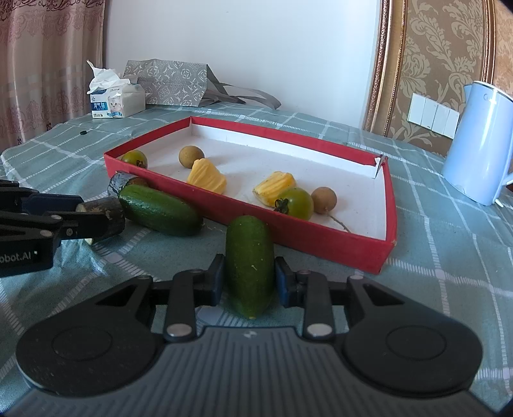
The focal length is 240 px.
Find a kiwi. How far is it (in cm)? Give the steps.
Position in the image: (189, 154)
Edge pixels: (180, 163), (199, 148)
Span in the image = √((199 - 180)² + (163 - 148)²) = 24 px
Real span ≈ 2.9 cm
Distance from the camera = focal length × real span / span in the image = 240 × 2.9 / 24 = 29.0 cm
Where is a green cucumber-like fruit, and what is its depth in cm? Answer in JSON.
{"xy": [154, 209], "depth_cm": 18.2}
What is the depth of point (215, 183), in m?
0.234
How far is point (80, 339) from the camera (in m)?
0.043
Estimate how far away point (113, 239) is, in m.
0.182
